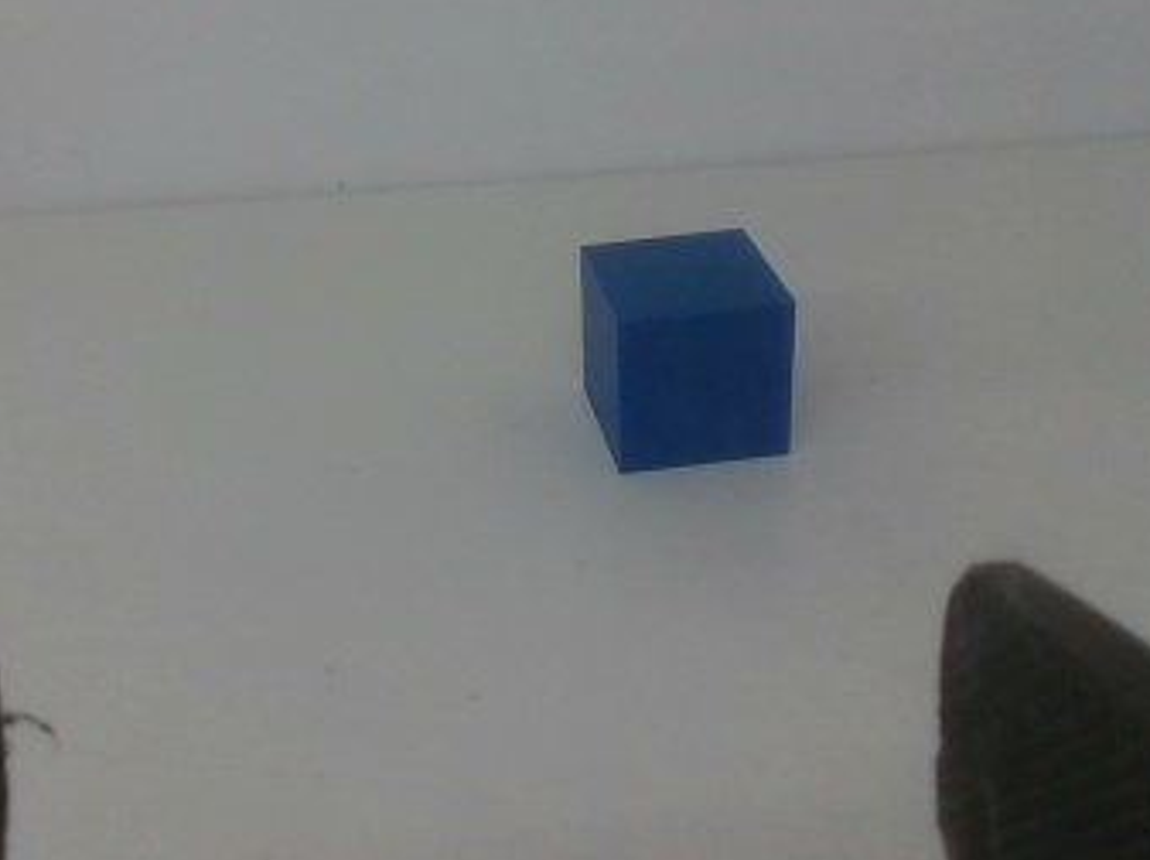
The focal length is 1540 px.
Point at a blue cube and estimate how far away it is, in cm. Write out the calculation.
Location: (687, 298)
Endpoints: (678, 235), (703, 463)
Size in pixels = √((703 − 678)² + (463 − 235)²) = 229 px
Actual size ≈ 6.7 cm
Depth = focal length × actual size ÷ size in pixels = 1540 × 6.7 ÷ 229 = 45.1 cm
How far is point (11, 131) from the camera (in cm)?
64.5
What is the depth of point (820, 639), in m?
0.378
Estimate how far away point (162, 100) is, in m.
0.639
